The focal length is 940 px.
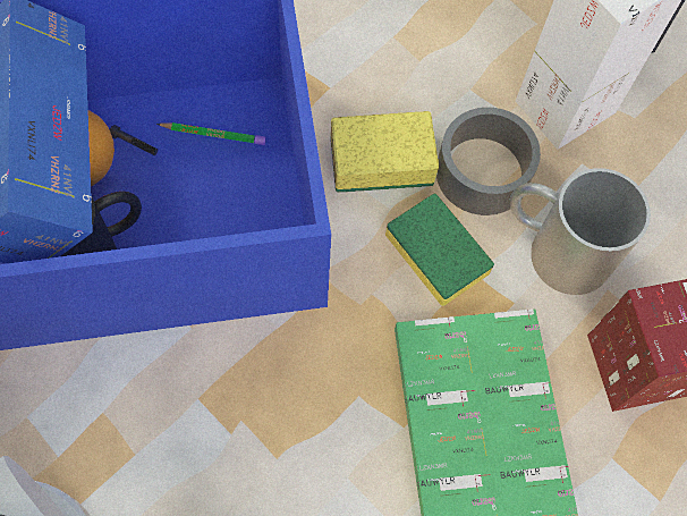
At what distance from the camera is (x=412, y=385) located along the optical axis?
0.823m

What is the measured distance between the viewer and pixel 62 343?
2.781ft

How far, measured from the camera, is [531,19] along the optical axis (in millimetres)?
995

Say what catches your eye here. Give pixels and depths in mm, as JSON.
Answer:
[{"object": "pencil", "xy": [214, 133], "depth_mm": 920}, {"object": "box", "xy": [663, 343], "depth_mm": 740}, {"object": "book", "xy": [483, 424], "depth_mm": 813}, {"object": "bolt", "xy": [132, 140], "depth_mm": 913}]

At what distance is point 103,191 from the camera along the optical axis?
0.902m

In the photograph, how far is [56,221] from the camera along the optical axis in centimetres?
69.3

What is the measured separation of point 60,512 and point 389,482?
27.2 centimetres

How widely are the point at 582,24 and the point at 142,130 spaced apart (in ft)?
1.402

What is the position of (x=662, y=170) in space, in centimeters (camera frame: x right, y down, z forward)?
(31.1, -8.5, 93.3)

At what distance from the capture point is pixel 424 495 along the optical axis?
78.9 centimetres

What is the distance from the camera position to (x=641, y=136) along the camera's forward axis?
0.946m

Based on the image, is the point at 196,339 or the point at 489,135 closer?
the point at 196,339

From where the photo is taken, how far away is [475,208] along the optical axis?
35.30 inches

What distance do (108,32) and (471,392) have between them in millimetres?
456

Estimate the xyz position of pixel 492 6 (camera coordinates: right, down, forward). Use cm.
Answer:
(15.8, -26.7, 100.0)

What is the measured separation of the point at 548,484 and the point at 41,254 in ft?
1.491
